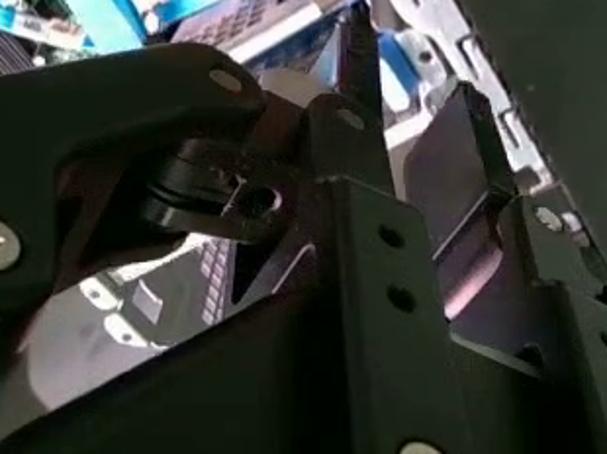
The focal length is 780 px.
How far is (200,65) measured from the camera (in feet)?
0.363

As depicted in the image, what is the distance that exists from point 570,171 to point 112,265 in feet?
0.395

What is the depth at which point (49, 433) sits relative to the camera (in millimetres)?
64

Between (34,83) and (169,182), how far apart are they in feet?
0.072

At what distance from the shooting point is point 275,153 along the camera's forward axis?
114 mm

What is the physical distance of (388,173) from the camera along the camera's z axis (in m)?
0.112

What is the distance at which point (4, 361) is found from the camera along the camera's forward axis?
2.90 inches

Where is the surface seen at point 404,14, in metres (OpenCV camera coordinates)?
(0.022, -0.047, 0.168)

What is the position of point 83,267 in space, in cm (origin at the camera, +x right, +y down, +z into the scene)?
(-2.8, 0.5, 10.3)

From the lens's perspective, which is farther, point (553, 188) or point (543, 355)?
point (553, 188)

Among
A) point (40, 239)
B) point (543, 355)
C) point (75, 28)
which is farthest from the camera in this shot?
point (75, 28)

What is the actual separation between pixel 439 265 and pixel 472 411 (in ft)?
0.160

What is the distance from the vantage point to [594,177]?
0.608ft

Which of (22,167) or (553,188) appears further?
(553,188)

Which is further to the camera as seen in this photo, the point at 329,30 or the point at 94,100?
the point at 329,30

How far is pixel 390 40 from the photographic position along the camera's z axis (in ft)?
0.605

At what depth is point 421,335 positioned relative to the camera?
81 millimetres

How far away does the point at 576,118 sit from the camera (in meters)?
0.176

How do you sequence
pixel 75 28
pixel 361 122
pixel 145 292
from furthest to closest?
pixel 75 28
pixel 145 292
pixel 361 122

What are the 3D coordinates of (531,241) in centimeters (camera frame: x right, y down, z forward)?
(3.4, 0.2, 11.5)
